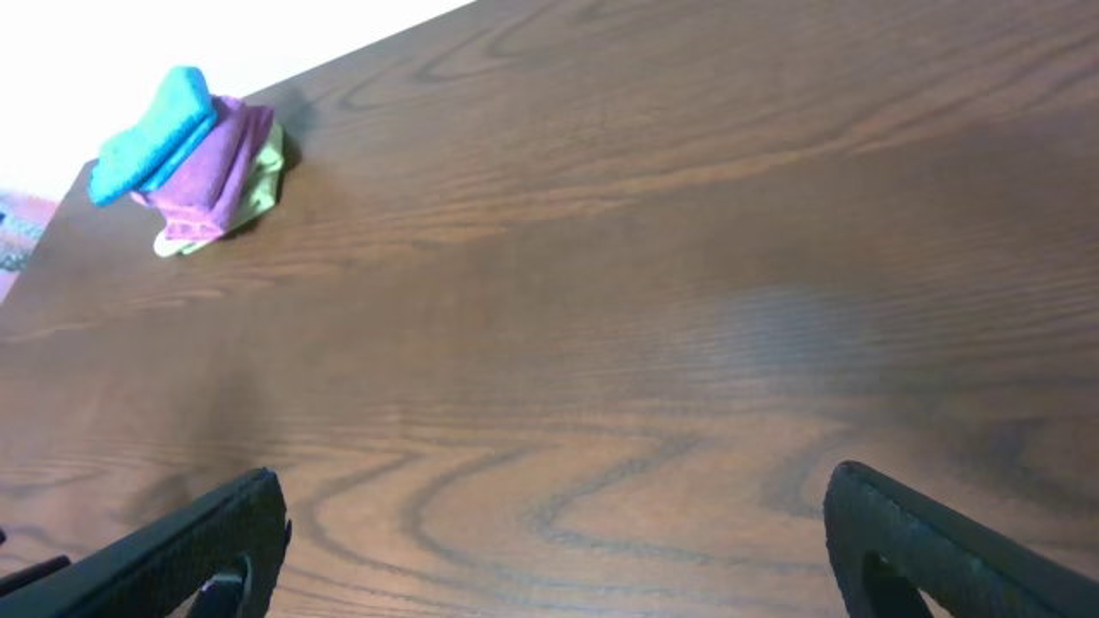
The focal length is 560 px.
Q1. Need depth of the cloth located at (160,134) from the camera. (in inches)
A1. 21.9 in

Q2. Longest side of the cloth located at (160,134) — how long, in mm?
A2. 168 mm

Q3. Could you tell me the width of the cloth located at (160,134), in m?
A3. 0.066 m

